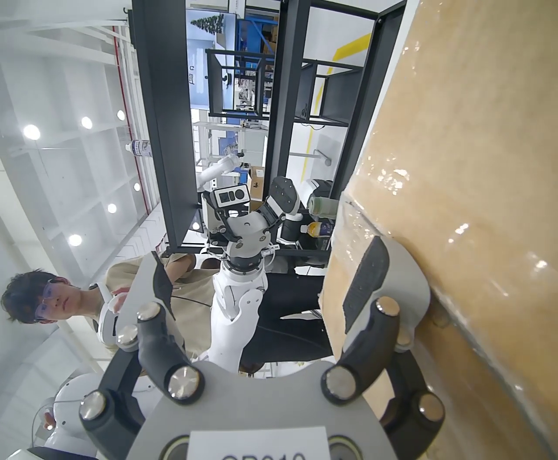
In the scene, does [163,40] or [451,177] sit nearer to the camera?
[451,177]

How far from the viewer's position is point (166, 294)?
0.335 ft

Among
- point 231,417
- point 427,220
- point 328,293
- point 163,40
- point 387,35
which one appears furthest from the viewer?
point 387,35

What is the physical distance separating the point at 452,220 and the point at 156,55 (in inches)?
25.78

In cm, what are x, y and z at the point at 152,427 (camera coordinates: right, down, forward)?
(-3.0, 4.7, 5.0)

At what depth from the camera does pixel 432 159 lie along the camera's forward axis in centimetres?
7.7

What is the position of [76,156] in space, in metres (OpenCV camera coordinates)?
(-3.755, -1.497, 3.754)

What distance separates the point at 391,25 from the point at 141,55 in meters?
0.728

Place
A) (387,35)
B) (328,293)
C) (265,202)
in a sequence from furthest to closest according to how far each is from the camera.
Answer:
1. (387,35)
2. (265,202)
3. (328,293)

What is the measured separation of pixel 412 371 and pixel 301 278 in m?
0.919

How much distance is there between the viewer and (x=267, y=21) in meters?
2.404

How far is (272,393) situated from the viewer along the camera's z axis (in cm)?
5.6

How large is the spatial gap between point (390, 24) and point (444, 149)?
2.859ft

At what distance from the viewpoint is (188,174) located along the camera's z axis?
2.474ft

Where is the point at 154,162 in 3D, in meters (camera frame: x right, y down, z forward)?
(-0.316, -0.187, 0.539)

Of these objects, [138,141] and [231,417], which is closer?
[231,417]

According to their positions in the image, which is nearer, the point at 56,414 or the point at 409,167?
the point at 409,167

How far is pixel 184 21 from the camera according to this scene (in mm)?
594

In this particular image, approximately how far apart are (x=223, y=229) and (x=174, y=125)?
50.7cm

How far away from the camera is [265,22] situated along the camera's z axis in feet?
7.935

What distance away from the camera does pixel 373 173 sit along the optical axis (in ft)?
0.361

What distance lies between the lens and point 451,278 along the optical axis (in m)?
0.073

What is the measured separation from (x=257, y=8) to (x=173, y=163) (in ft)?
10.087
